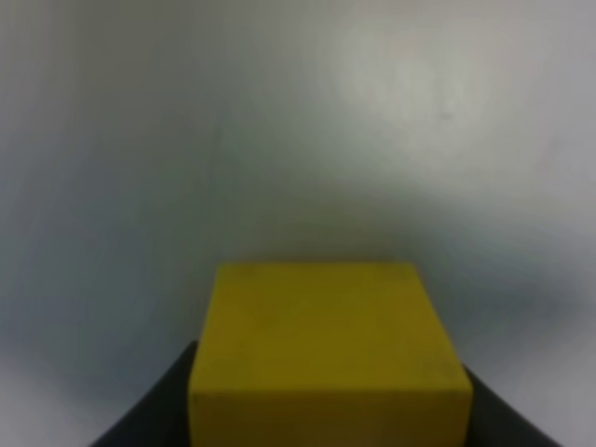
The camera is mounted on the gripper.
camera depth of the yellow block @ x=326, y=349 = 3.5 inches.
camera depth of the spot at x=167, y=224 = 4.6 inches.
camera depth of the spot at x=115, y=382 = 5.2 inches.
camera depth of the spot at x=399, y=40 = 4.2 inches.
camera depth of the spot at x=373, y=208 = 4.7 inches.
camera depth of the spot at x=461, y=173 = 4.6 inches.
